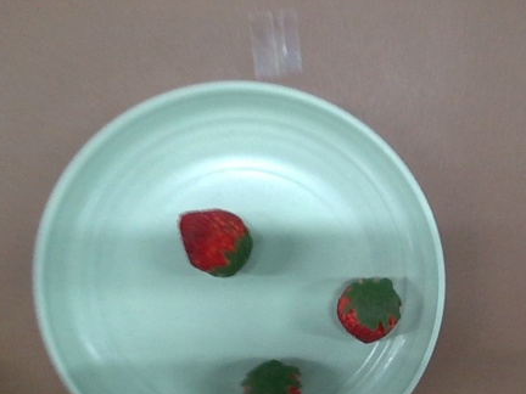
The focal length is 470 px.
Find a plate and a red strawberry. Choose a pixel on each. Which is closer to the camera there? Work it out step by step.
Plate: pixel (154, 341), depth ≈ 25.1 cm
Red strawberry: pixel (216, 237), depth ≈ 21.9 cm
Compare the depths: 21.9 < 25.1
Closer: red strawberry
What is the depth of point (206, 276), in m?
0.248
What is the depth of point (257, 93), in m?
0.218
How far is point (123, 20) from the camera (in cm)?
23.3
